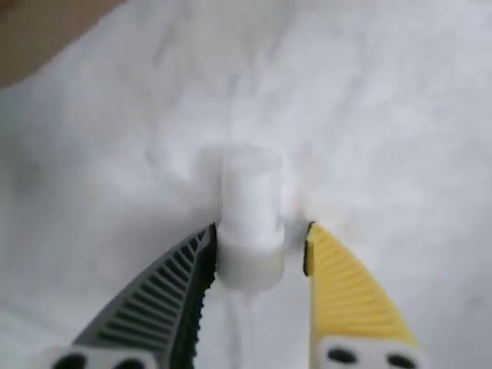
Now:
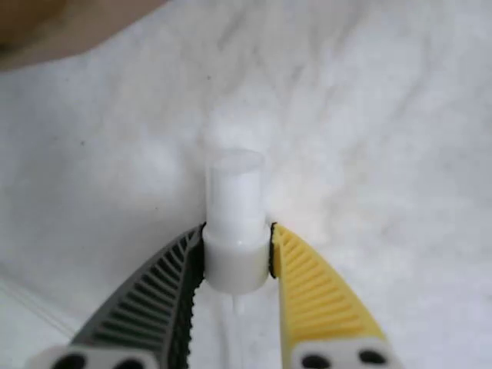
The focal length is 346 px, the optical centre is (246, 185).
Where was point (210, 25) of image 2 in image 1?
[151, 36]
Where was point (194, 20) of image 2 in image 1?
[134, 32]
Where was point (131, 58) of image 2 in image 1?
[77, 75]
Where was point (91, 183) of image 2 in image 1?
[54, 199]
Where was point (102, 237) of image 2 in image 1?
[72, 252]
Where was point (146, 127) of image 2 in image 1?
[101, 141]
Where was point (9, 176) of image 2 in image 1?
out of view
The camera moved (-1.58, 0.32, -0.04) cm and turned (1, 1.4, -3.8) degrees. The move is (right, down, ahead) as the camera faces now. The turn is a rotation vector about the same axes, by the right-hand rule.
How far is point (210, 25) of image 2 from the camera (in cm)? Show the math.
In image 1: (151, 36)
Lens distortion: small
Corrected for the turn = (151, 36) rotated by (-1, -1.4, 3.8) degrees = (153, 36)
Disparity in x = 153 - 210 = -57 px
Pixels from centre = 153 - 246 = -93 px
Depth = (focal length × move right - pixels from centre × move ahead) / disparity = (346 × (-1.58) - (-93) × (-0.04)) / (-57) = (-546.68 - 3.72) / (-57) = -550.4 / (-57) = 9.7 cm
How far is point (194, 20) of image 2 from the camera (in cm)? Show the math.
In image 1: (134, 32)
Lens distortion: small
Corrected for the turn = (134, 32) rotated by (-1, -1.4, 3.8) degrees = (136, 31)
Disparity in x = 136 - 194 = -58 px
Pixels from centre = 136 - 246 = -110 px
Depth = (focal length × move right - pixels from centre × move ahead) / disparity = (346 × (-1.58) - (-110) × (-0.04)) / (-58) = (-546.68 - 4.4) / (-58) = -551.08 / (-58) = 9.5 cm
